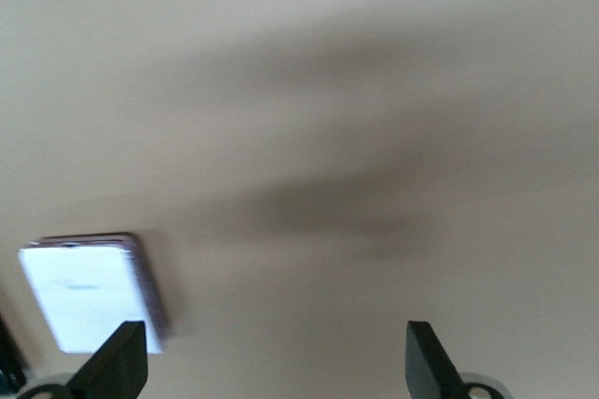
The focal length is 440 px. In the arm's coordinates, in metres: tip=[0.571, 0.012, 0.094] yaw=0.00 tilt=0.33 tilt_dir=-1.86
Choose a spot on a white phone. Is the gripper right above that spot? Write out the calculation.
White phone: pixel (90, 296)
Going straight down, the gripper lands at: (303, 204)
Gap right in the image ~ -0.138 m
Gap up in the image ~ -0.064 m
Image right, in the arm's axes = (cos(yaw), sin(yaw)) = (cos(0.00), sin(0.00)) = (1.000, 0.000)
Image up, in the arm's axes = (-sin(yaw), cos(yaw)) = (0.000, 1.000)
Move = gap right * image right + gap up * image up = -0.138 * (1.000, 0.000) + (-0.064) * (0.000, 1.000) = (-0.138, -0.064) m
New position = tip + move = (0.571, 0.012) + (-0.138, -0.064) = (0.433, -0.052) m
Length of the move = sqrt((-0.138)**2 + (-0.064)**2) = 0.152 m
Lined up (within 0.02 m)? 0.152 >= 0.02, so no
